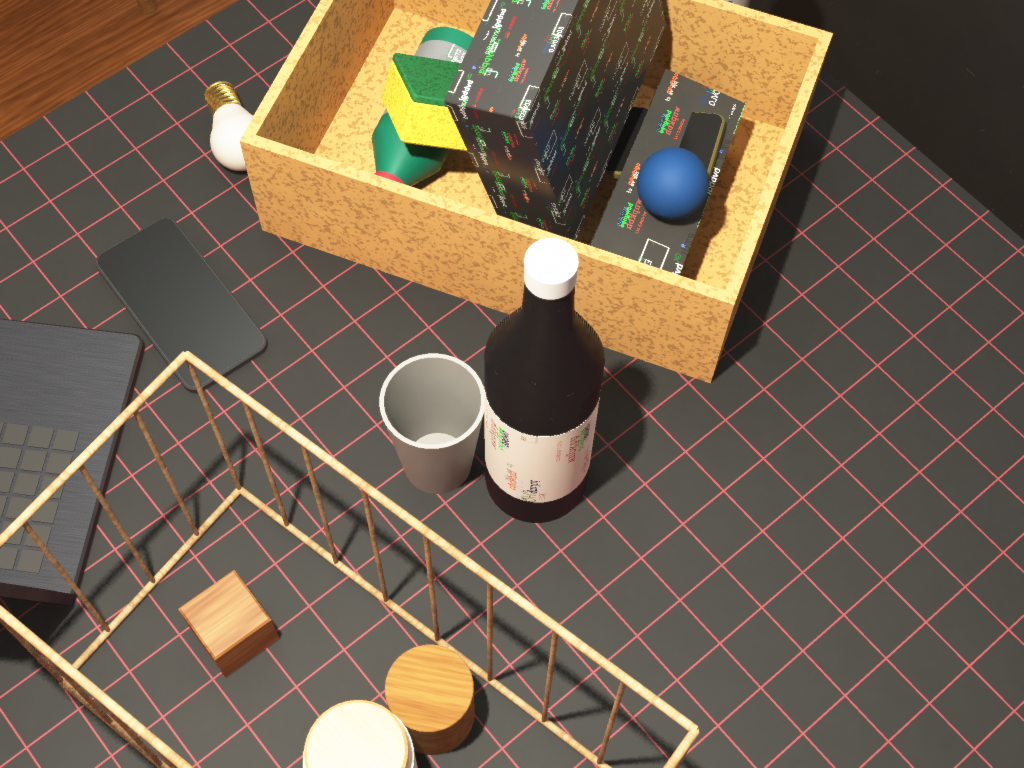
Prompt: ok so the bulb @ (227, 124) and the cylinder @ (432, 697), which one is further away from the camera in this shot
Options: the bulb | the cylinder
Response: the bulb

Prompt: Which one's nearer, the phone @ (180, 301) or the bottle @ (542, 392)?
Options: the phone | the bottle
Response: the bottle

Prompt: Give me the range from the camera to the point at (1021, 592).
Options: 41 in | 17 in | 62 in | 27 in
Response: 41 in

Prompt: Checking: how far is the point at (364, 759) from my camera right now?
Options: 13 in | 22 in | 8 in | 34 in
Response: 34 in

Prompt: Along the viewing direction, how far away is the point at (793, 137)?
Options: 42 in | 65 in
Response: 42 in

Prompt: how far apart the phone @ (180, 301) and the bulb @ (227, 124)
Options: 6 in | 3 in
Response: 6 in

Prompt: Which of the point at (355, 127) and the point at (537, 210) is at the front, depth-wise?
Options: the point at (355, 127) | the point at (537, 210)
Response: the point at (537, 210)

